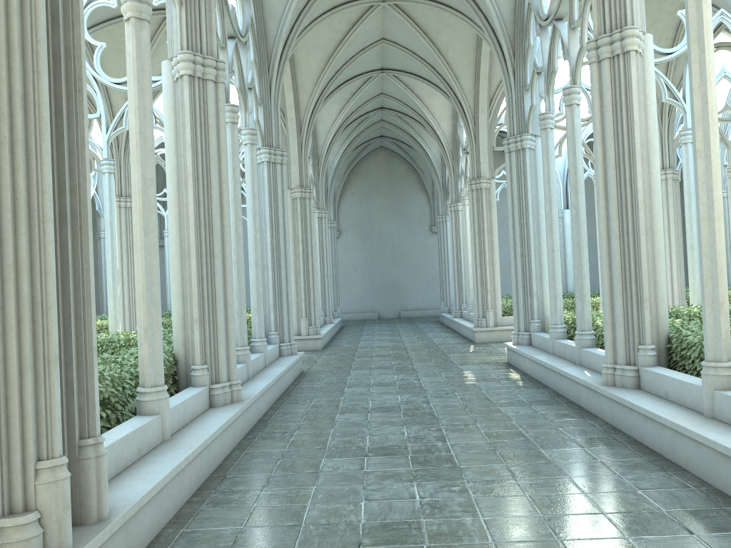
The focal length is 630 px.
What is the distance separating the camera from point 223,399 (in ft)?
21.8

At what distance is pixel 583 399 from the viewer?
7365mm

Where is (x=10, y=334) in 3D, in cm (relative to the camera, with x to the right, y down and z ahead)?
(-162, 28, 289)

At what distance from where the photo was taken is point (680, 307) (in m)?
10.3

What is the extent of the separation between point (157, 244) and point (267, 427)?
2.80 m

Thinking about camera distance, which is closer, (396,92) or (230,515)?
(230,515)

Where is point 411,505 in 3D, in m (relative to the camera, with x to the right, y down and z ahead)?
(0.32, 1.61, 4.41)

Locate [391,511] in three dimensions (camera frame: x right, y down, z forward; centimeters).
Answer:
(18, 162, 430)

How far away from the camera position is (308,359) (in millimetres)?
13624

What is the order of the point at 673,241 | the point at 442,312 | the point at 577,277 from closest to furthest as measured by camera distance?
the point at 577,277 → the point at 673,241 → the point at 442,312

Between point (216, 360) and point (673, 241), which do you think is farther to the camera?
point (673, 241)

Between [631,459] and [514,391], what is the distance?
341 cm

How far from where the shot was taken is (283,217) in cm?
1145

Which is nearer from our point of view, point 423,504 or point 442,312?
point 423,504

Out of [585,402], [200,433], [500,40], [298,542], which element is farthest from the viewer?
[500,40]

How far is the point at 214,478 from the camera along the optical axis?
5267 mm

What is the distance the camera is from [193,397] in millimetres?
6017

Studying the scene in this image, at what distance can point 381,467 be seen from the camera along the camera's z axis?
17.6 ft

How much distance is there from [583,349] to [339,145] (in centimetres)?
1676

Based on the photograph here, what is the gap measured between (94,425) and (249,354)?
511cm

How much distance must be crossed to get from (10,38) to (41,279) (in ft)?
3.70

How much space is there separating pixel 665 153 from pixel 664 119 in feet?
2.71

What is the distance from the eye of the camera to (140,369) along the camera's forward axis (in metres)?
5.18
